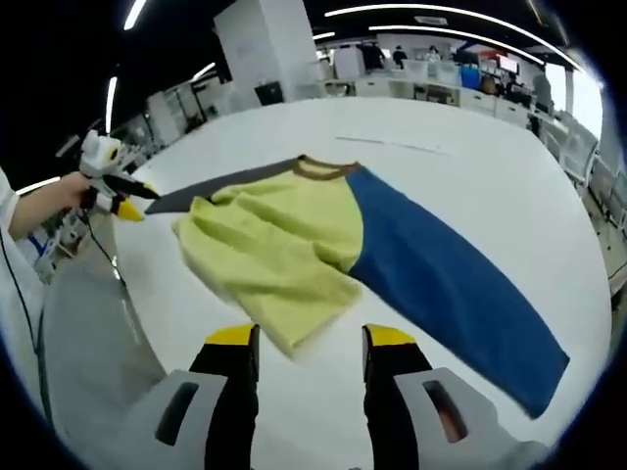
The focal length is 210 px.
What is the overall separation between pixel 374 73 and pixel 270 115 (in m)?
1.994

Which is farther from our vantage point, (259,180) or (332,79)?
(332,79)

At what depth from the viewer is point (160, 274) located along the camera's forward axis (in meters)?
0.274

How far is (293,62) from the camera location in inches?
84.32

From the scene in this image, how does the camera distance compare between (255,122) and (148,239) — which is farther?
(255,122)

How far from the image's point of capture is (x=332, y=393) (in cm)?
13.3

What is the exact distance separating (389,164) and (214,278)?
340 mm

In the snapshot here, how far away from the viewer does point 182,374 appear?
54 millimetres

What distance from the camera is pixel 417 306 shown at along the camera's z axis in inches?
6.49

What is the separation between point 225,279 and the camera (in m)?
0.209

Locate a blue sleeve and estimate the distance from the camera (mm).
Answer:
[440, 280], 176 mm

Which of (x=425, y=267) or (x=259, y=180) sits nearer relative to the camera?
(x=425, y=267)

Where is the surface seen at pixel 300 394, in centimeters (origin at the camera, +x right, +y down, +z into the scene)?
(-0.8, 13.3, 13.6)

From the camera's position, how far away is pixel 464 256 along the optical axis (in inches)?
7.27

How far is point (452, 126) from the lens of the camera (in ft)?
1.478

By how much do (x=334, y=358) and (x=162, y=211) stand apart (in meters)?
0.515

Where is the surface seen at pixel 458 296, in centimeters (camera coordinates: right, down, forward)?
(14.5, 5.9, 15.8)

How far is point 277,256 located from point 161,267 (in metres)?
0.231
